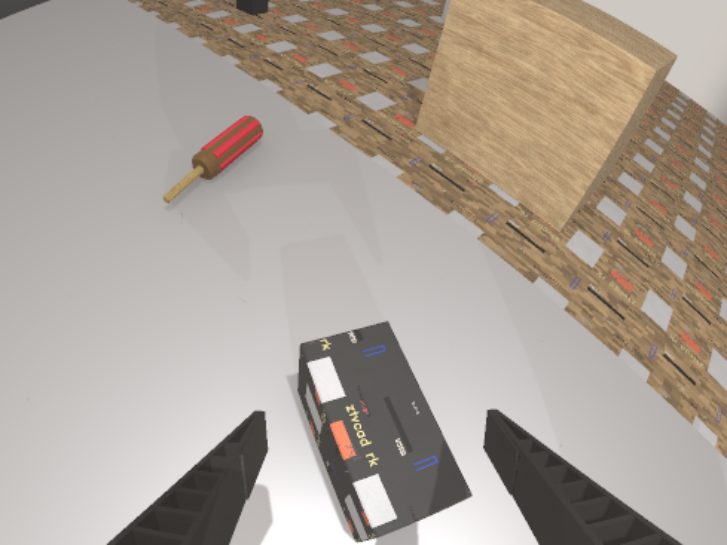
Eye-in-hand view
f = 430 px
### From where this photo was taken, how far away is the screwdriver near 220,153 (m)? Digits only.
0.31

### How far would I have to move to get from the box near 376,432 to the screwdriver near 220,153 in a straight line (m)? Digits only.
0.24

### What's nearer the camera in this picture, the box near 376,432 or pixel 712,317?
box near 376,432

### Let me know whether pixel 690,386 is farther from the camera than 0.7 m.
Yes.

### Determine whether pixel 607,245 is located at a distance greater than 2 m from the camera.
No.

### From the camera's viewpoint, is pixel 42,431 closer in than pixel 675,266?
Yes.

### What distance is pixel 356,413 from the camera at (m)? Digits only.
0.17

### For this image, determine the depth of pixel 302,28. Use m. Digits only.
2.04

